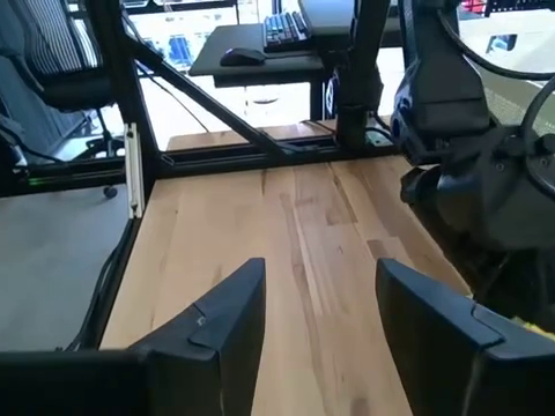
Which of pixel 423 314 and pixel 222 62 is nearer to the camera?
pixel 423 314

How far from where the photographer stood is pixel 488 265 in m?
0.282

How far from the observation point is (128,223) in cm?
58.4

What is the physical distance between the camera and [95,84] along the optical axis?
2475 mm

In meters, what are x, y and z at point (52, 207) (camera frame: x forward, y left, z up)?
(2.341, 1.377, 0.003)

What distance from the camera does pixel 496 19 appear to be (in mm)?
563

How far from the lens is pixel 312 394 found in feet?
1.107

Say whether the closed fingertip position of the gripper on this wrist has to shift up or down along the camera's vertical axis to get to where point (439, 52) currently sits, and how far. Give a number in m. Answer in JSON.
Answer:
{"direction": "up", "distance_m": 0.147}

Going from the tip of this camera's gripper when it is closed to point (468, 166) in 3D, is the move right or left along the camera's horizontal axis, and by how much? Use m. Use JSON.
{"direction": "right", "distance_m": 0.112}

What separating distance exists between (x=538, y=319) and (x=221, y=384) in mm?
269

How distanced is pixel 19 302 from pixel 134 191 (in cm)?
149.9

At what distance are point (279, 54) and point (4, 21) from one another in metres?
2.217

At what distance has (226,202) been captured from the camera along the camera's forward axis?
0.613 metres

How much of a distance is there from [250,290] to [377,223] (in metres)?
0.479

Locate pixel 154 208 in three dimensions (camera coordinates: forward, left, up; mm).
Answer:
(616, 199, -1)

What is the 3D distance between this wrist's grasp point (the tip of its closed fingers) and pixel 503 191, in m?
0.173

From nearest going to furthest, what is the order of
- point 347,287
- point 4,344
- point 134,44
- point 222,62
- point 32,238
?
point 347,287
point 134,44
point 222,62
point 4,344
point 32,238

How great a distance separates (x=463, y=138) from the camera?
0.289 metres

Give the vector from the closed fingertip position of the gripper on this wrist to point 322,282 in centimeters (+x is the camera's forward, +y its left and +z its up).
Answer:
(34.2, -3.9, -7.1)

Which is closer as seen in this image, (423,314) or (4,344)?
(423,314)

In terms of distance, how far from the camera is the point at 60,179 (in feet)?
2.265

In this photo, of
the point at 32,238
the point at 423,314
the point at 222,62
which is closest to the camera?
the point at 423,314

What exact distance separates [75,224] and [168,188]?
5.842 feet

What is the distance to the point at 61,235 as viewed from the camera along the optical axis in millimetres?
2090

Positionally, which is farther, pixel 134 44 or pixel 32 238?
pixel 32 238

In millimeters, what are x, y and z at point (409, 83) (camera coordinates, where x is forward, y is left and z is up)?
(309, -111, 104)

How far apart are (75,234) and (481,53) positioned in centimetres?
211.1
